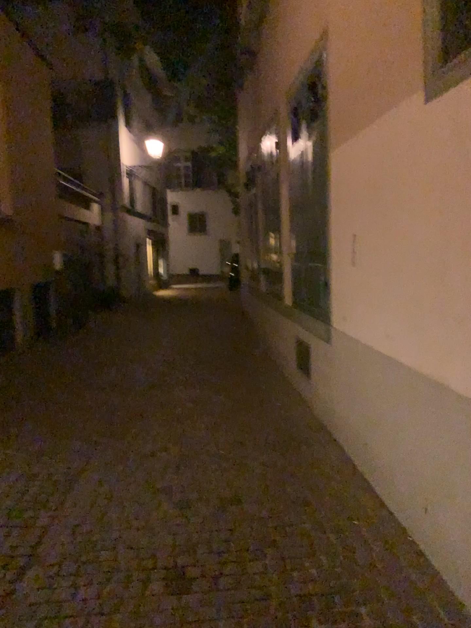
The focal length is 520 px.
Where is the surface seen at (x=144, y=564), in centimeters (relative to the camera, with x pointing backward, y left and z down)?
(-255, 44, 125)

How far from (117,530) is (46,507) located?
0.56m

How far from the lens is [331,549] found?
8.43 feet

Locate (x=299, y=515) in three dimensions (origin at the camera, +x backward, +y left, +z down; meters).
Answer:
(-2.91, -0.36, 1.16)

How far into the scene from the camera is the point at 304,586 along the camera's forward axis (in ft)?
7.60

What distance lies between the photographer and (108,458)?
12.6 feet

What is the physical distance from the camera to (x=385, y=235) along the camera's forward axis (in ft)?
8.87

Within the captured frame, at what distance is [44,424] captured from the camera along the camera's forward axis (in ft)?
14.9

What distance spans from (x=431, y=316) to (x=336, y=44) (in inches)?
83.3

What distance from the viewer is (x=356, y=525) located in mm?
2770

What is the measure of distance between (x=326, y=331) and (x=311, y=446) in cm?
98

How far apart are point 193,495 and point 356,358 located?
1326 millimetres

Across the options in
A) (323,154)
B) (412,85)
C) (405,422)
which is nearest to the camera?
(412,85)

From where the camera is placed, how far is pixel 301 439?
403 cm

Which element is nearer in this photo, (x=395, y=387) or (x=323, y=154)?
(x=395, y=387)

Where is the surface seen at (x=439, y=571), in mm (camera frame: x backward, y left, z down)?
(-2299, -901, 1164)

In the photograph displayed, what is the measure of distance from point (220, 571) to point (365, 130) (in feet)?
7.94

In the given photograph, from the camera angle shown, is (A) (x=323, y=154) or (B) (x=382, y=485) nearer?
(B) (x=382, y=485)

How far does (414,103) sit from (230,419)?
9.95ft

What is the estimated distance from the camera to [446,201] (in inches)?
81.1

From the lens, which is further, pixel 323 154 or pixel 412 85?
pixel 323 154

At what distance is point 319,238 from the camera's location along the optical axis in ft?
14.1

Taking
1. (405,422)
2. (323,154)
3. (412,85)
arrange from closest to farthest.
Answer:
(412,85) → (405,422) → (323,154)
